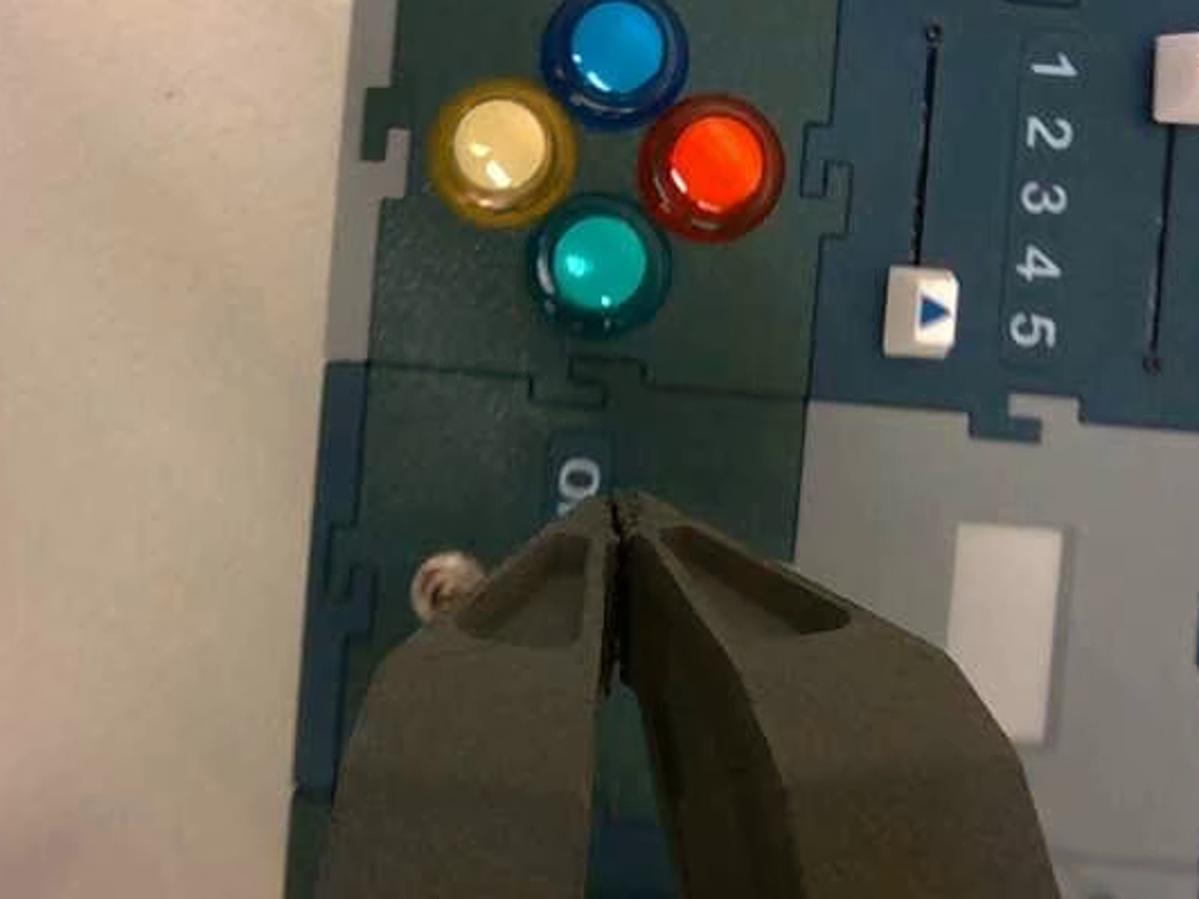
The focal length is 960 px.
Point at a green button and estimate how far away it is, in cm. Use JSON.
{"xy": [600, 269], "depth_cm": 20.8}
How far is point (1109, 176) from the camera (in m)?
0.216
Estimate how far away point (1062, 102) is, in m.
0.216
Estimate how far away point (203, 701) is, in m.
0.306
